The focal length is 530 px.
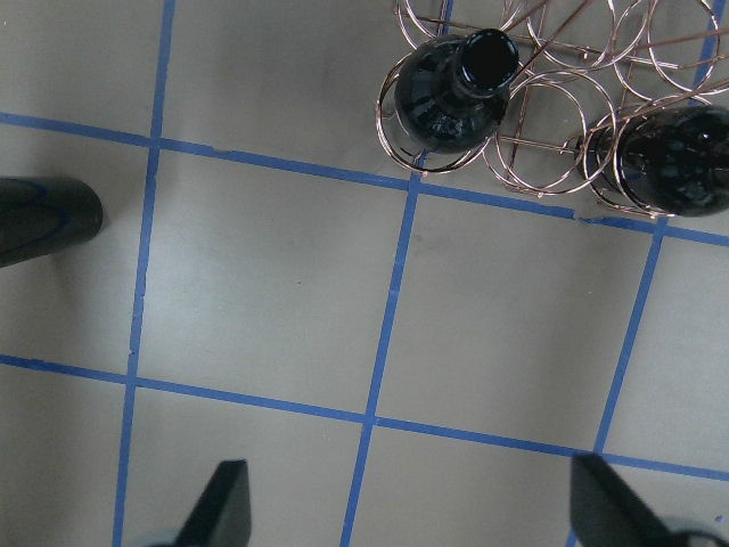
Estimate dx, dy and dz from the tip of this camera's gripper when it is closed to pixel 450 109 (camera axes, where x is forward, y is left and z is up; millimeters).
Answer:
(144, -35, 152)

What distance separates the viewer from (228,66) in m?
0.472

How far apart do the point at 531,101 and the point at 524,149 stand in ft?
0.138

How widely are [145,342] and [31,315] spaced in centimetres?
11.5

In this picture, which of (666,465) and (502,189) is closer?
(502,189)

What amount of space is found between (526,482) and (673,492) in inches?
6.10

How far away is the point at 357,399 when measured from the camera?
0.531 m

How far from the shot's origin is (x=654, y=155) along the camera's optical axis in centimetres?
32.6

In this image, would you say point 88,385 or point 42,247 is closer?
point 42,247

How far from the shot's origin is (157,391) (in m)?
0.532

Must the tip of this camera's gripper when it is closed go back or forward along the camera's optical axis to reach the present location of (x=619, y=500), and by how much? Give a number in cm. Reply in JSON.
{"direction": "back", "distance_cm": 4.1}

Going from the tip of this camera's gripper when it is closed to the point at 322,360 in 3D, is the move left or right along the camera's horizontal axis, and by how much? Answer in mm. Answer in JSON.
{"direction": "left", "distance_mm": 59}

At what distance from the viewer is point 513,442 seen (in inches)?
21.18

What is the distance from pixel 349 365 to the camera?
1.720 feet

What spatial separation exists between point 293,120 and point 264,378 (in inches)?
9.96

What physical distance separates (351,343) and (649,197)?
29.4 centimetres

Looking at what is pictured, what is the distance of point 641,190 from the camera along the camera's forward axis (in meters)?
0.348

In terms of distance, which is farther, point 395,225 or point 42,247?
point 395,225

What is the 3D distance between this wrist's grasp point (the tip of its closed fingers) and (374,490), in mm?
426

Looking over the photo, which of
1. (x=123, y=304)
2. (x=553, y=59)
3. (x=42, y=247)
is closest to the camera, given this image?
(x=42, y=247)

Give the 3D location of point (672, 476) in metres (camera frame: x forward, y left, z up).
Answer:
(0.543, -0.313, -0.215)

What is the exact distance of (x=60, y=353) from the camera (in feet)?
1.725

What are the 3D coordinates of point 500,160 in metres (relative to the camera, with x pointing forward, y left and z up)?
(0.477, -0.117, 0.100)

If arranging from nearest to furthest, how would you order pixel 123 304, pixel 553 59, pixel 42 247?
pixel 42 247 → pixel 553 59 → pixel 123 304

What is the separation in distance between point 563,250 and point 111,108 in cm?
44.0

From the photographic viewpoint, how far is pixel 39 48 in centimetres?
47.1

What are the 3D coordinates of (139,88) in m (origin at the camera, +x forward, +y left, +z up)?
(0.476, 0.210, 0.165)
